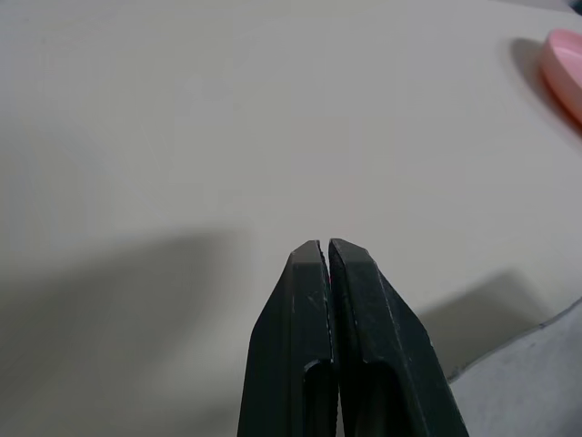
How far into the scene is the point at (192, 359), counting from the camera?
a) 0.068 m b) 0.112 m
b)
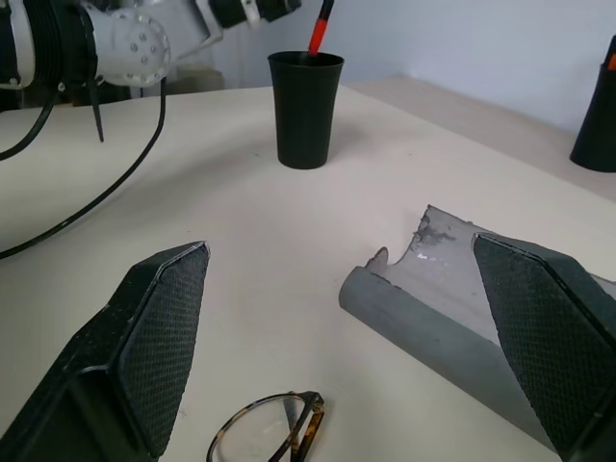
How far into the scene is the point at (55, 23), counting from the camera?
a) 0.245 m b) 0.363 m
a)
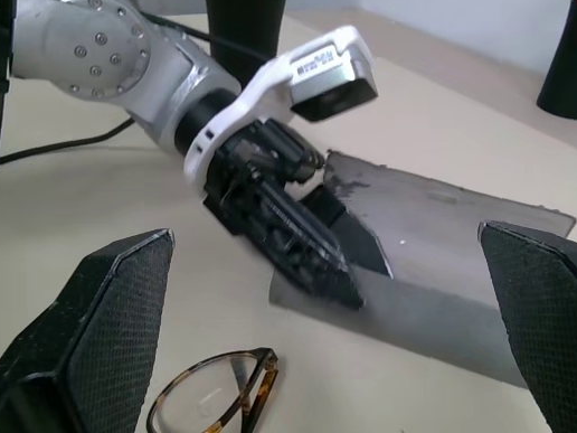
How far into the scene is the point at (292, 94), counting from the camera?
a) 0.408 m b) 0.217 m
b)
